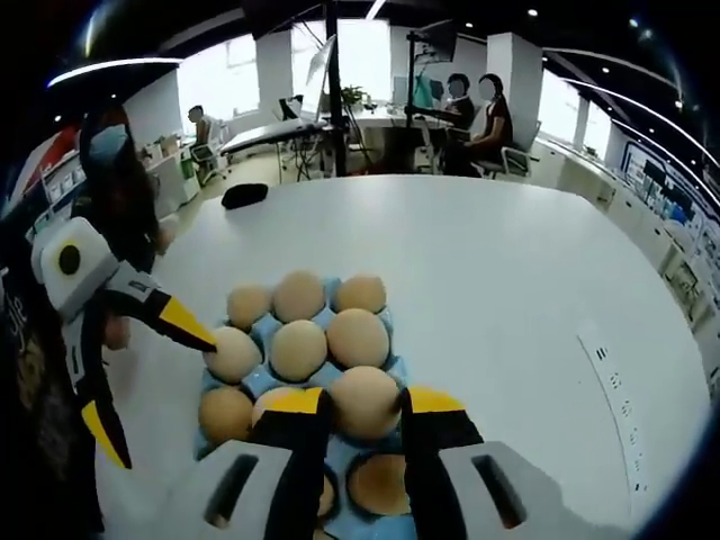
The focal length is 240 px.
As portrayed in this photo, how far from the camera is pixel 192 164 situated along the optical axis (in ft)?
7.930

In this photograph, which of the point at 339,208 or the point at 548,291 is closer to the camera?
the point at 548,291

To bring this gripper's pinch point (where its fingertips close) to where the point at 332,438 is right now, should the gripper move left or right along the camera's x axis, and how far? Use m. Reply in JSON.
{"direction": "left", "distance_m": 0.029}

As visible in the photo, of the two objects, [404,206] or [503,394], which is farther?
[404,206]

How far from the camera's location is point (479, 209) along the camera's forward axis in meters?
0.385

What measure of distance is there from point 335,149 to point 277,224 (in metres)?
0.457

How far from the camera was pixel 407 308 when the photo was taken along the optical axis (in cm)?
22.4

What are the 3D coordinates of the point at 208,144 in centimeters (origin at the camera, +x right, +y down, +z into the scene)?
(-227.8, -197.0, 250.2)

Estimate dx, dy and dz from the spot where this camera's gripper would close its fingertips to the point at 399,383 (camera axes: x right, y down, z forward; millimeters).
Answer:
(11, 10, 10)

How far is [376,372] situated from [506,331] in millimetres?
156

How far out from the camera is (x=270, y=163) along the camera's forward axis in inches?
125.12

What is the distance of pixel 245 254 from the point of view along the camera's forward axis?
28.9 cm

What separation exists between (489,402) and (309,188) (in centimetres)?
45.5

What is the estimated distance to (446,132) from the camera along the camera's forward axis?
1.718 metres

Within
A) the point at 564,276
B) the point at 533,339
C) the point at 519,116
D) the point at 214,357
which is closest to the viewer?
the point at 214,357

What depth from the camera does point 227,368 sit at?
13.2 centimetres

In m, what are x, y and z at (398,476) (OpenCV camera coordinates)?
(0.017, 0.099, 0.087)

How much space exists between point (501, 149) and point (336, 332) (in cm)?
205.7

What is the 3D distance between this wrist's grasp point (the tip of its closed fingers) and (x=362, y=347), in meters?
0.023

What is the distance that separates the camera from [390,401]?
10.6 centimetres

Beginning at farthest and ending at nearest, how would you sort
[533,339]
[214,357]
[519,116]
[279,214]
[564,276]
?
[519,116] > [279,214] > [564,276] > [533,339] > [214,357]

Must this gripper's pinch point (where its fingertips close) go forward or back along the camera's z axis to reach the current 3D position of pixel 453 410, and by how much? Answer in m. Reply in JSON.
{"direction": "back", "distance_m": 0.050}

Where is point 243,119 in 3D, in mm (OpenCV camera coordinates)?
(-2246, -2965, 3254)

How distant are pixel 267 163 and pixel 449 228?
376.0cm

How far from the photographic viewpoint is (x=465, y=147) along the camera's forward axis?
1.686 m

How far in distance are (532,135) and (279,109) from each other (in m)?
4.009

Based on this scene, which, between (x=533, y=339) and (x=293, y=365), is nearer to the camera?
(x=293, y=365)
